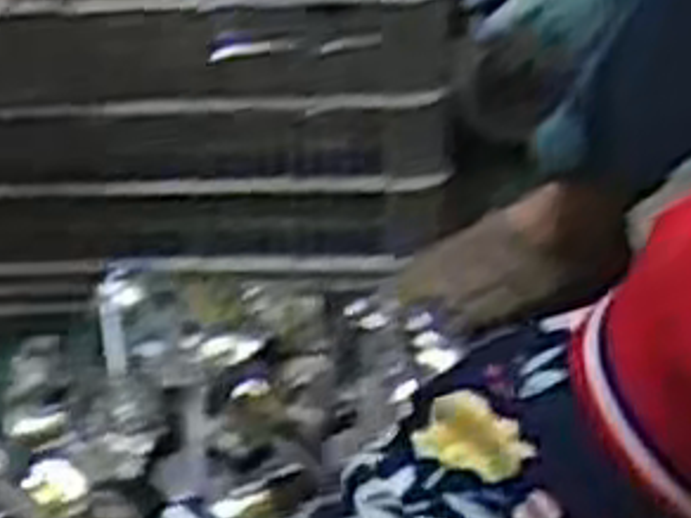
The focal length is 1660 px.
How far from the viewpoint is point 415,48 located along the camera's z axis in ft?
4.476

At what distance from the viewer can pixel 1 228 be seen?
4.552 ft

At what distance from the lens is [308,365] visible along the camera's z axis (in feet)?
4.124

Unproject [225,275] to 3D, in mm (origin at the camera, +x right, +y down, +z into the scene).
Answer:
(-102, 14, 1418)

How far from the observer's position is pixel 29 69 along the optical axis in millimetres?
1371

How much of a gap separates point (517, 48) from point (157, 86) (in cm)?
29.1

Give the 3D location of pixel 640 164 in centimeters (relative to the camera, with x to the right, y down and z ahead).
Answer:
(23.0, -7.4, 136.1)

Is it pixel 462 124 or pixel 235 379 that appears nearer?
pixel 235 379

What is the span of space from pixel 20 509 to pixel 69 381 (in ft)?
0.562

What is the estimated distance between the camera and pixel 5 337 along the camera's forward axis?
142.9cm

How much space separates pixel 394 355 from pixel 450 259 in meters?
0.179

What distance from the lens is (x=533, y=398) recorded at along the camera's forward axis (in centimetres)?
31.3

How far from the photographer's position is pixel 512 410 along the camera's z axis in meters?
0.312

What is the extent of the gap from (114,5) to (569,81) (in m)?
0.366

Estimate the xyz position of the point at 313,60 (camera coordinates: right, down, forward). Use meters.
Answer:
(-0.026, -0.160, 1.351)

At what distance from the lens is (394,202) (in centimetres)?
142.9

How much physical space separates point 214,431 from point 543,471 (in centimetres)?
86.4

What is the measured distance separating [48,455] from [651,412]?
0.894 m

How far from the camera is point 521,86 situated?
1389 millimetres
